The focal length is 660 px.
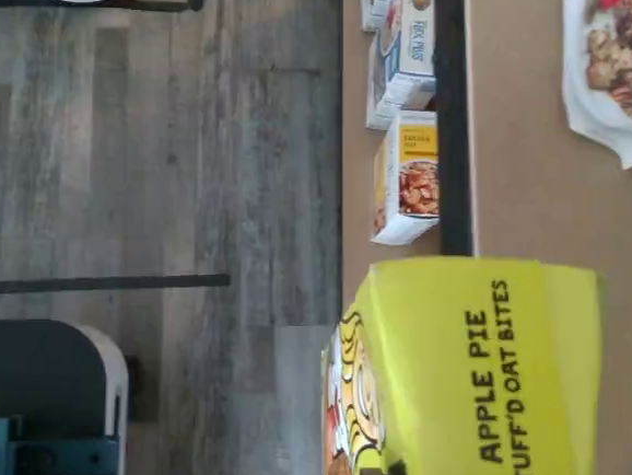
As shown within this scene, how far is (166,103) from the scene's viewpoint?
3.526 feet

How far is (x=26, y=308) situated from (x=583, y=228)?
89.2 centimetres

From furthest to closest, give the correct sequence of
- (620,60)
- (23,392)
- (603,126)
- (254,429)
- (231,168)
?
(231,168)
(254,429)
(23,392)
(603,126)
(620,60)

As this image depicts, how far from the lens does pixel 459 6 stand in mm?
354

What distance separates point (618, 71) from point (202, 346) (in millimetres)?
811

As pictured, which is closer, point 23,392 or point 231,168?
point 23,392

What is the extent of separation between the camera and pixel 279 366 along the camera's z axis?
100.5cm

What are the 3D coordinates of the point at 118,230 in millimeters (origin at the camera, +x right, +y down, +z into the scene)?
(-309, -11, 1031)

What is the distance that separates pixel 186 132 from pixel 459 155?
783 mm

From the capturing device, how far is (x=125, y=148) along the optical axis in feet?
3.466

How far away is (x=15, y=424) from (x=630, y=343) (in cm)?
54.5

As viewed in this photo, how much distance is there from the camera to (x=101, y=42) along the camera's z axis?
1.090 m

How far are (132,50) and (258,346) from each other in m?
0.524

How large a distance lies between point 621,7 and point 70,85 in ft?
3.145

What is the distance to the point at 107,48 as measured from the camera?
1088mm

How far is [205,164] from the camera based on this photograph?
3.473 ft

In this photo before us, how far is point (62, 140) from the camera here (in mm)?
1054

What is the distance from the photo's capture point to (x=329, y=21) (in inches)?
44.11

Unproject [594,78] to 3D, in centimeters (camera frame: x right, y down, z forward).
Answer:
(12.6, -7.2, 30.3)

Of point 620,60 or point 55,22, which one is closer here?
point 620,60

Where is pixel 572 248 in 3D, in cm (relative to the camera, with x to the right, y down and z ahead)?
(12.4, 0.6, 32.2)

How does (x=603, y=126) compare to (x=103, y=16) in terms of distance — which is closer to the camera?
(x=603, y=126)

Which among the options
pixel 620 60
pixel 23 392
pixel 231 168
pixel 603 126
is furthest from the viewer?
pixel 231 168
